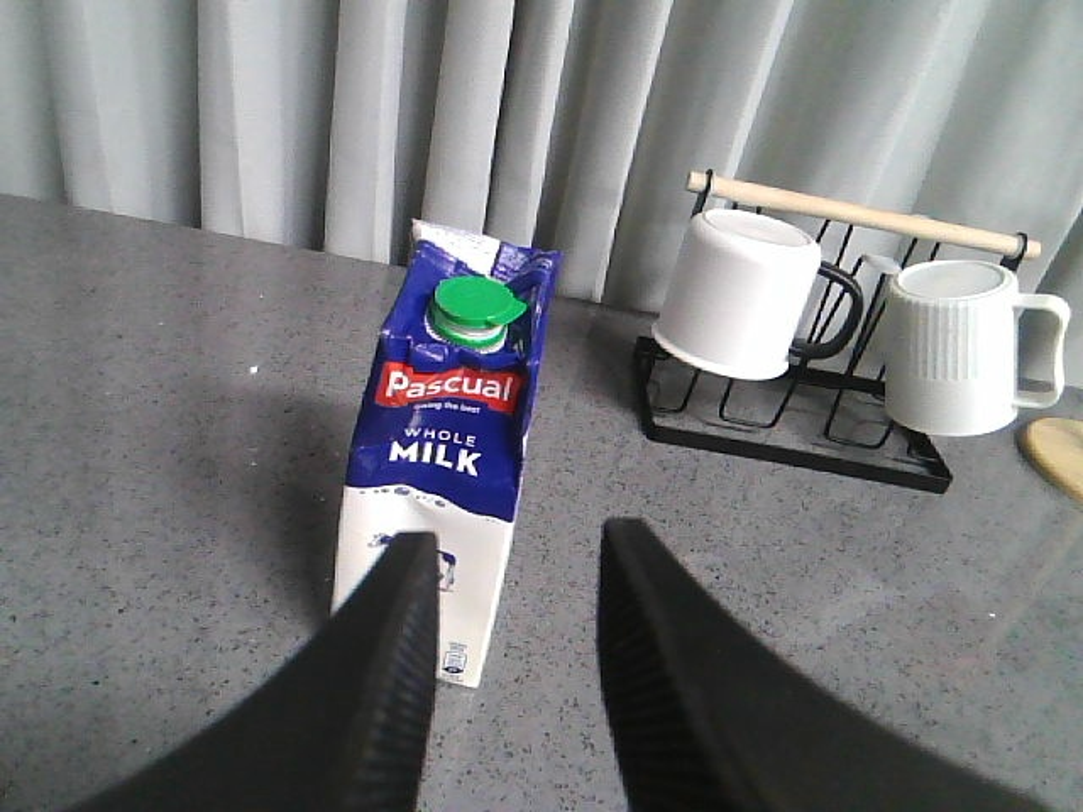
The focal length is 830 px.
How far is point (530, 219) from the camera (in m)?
0.736
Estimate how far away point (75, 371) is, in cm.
53.8
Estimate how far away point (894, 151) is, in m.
0.692
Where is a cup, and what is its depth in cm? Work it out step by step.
Position in the image: (747, 269)
Edges: (673, 271), (852, 333)
Apparent span = sqrt((852 - 673)^2 + (333 - 271)^2) = 189 px
Real span: about 12.5 cm
Depth = focal length * real span / apparent span = 830 * 12.5 / 189 = 54.9 cm
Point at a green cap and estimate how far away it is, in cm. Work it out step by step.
Position in the image: (471, 312)
Edges: (439, 287), (505, 334)
Apparent span = sqrt((505 - 439)^2 + (334 - 287)^2) = 81 px
Real span: about 3.1 cm
Depth = focal length * real span / apparent span = 830 * 3.1 / 81 = 31.8 cm
